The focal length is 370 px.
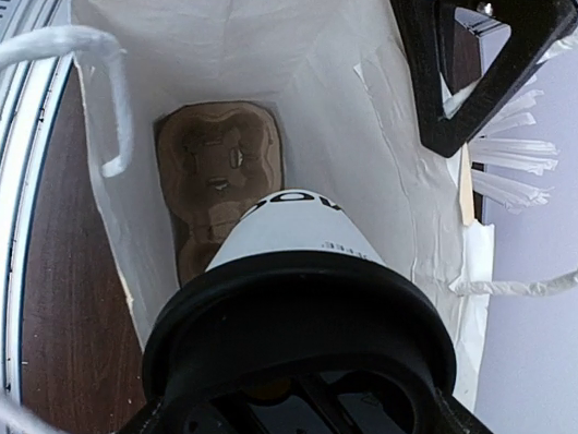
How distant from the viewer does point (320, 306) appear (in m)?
0.076

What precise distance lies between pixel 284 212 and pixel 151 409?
0.083 meters

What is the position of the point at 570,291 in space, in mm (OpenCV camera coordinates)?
(478, 127, 492)

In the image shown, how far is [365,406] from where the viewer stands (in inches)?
3.04

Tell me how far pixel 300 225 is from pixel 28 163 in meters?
0.324

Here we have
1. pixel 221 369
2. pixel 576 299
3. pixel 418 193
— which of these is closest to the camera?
pixel 221 369

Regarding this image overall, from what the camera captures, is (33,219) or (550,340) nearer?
(33,219)

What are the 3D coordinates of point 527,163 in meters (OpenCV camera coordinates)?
(0.298, -0.068, 0.394)

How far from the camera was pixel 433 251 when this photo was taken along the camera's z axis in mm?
163

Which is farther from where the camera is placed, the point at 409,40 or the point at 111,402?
the point at 111,402

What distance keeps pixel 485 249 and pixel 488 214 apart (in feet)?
2.024

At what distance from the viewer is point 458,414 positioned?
7.0 centimetres

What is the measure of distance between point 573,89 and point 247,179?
0.641 m

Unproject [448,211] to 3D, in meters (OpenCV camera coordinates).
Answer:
(0.067, -0.003, 0.147)

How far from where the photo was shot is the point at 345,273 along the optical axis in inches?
3.02

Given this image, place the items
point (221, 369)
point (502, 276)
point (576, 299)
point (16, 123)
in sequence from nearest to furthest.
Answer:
point (221, 369), point (16, 123), point (576, 299), point (502, 276)

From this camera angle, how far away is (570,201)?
519 millimetres

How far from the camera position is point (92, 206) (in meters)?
0.334

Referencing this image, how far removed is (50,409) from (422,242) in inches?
15.27

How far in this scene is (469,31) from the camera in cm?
68.1

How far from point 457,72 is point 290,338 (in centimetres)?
72.4

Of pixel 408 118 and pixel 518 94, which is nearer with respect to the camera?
pixel 408 118

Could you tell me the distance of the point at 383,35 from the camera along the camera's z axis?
0.147m
